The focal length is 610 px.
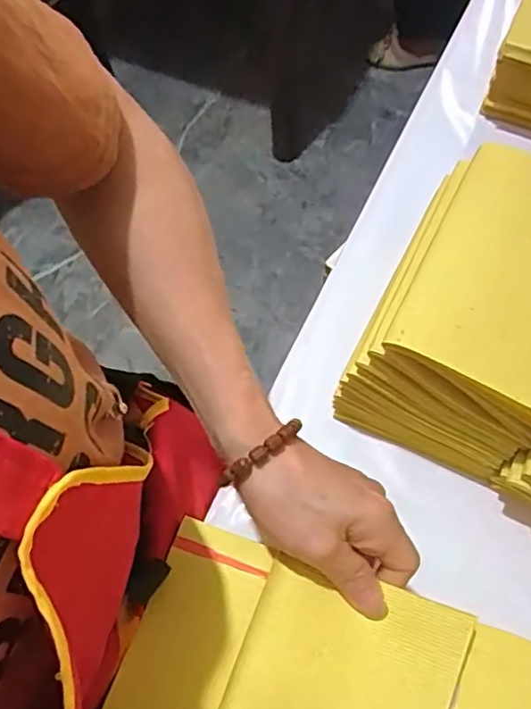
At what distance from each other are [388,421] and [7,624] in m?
0.280

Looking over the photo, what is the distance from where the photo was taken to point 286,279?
5.311 feet

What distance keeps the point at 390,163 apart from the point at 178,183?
278mm

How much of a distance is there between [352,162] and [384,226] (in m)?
1.279

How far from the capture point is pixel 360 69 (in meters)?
2.010

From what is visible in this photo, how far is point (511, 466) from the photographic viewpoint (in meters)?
0.374

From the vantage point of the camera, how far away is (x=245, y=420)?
0.970ft

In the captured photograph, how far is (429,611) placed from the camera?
0.989ft

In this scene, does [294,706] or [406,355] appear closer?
[294,706]

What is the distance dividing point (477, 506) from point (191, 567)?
0.228 meters

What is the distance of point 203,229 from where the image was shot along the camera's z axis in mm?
339

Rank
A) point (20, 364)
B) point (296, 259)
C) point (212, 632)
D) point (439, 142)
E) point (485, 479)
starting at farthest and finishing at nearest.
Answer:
point (296, 259) → point (439, 142) → point (485, 479) → point (212, 632) → point (20, 364)

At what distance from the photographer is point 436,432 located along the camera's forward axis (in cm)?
38.8

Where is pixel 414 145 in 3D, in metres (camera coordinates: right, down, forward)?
(0.131, -0.179, 0.553)

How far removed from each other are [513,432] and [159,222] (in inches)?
9.03

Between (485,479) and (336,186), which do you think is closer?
(485,479)

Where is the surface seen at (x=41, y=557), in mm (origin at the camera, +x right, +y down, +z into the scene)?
(-67, 62, 181)

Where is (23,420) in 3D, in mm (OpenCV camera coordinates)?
(-68, 19, 175)

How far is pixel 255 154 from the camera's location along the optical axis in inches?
70.87

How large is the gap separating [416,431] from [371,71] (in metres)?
1.820

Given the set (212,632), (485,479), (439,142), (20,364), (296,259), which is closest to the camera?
(20,364)

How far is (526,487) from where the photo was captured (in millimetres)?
361

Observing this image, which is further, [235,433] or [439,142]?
[439,142]
